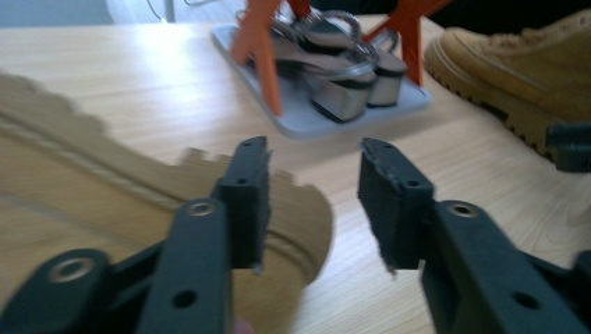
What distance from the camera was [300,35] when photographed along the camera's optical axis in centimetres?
45.9

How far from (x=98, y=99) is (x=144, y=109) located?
1.92 inches

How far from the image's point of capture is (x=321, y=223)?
172 mm

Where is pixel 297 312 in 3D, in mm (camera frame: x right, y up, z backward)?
(2, -101, -207)

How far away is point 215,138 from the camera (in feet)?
1.006

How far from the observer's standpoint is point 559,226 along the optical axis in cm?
31.1

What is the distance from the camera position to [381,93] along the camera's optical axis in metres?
0.362

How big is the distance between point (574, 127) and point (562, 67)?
4.01 inches

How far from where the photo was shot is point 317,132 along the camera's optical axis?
0.333 meters

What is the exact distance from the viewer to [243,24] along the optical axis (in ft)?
1.111

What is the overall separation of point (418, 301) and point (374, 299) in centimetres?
3.6

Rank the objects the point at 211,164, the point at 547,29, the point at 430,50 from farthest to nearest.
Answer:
the point at 430,50 → the point at 547,29 → the point at 211,164

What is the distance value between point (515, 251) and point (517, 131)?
44.3 centimetres

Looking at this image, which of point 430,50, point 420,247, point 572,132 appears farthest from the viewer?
point 430,50

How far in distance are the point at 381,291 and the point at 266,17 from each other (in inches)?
10.45

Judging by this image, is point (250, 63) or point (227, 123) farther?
point (250, 63)

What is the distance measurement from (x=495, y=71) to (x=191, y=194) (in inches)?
17.24

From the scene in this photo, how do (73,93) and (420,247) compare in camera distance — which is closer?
(420,247)

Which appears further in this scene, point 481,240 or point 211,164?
point 211,164

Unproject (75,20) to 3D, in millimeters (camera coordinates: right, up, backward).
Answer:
(-989, 663, -1356)

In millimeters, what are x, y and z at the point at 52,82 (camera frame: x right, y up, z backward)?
(-257, 89, -318)

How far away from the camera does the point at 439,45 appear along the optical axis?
0.482 m

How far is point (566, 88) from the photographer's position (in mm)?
351
